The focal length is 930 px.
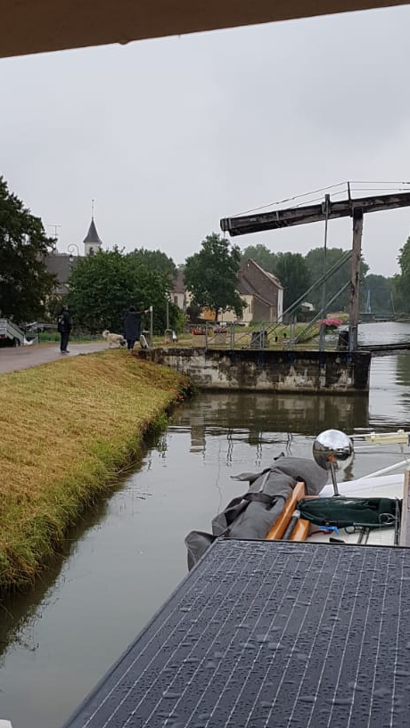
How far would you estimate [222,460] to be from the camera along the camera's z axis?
46.3 feet

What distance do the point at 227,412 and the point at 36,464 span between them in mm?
10880

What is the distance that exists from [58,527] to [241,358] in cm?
1616

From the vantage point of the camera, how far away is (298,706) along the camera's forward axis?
82.5 inches

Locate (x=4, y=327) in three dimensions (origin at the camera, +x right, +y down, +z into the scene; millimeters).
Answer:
(-6552, -1166, 30209)

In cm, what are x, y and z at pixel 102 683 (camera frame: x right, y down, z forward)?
(-26, 81, 230)

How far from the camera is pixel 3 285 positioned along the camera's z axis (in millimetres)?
32226

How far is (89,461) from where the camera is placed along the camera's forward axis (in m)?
11.4

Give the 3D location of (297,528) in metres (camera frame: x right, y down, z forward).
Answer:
(0.58, 1.04, 5.76)

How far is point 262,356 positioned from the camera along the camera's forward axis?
80.4ft

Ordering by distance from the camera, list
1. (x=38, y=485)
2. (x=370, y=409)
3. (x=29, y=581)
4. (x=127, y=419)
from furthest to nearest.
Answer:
(x=370, y=409), (x=127, y=419), (x=38, y=485), (x=29, y=581)

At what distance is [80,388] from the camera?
675 inches

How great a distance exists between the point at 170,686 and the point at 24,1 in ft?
5.18

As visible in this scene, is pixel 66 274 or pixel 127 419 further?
pixel 66 274

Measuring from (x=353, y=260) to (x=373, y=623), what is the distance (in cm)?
2386

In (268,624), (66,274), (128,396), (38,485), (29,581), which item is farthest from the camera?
(66,274)

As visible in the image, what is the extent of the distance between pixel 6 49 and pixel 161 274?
40.3 meters

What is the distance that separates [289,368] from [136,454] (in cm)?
1094

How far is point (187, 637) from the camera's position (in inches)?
102

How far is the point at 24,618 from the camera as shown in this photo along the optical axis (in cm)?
676

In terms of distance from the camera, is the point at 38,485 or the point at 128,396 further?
the point at 128,396

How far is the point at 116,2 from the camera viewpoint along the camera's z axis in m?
1.52

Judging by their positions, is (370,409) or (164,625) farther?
(370,409)
